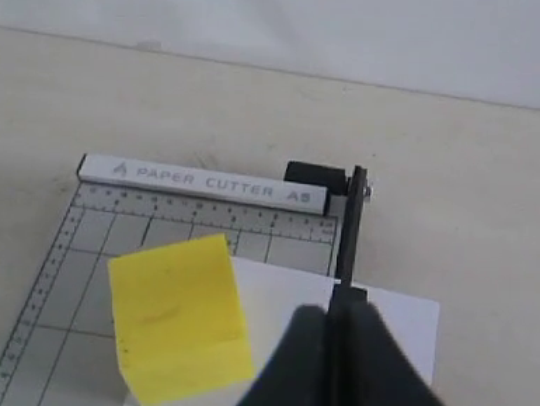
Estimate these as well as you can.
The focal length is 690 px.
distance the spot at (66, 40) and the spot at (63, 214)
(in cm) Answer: 20.4
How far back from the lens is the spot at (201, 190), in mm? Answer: 449
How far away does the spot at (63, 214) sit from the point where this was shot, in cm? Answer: 45.7
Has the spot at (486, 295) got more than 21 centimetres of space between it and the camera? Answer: yep
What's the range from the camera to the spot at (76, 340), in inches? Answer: 16.1
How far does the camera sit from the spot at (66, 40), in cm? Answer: 59.6
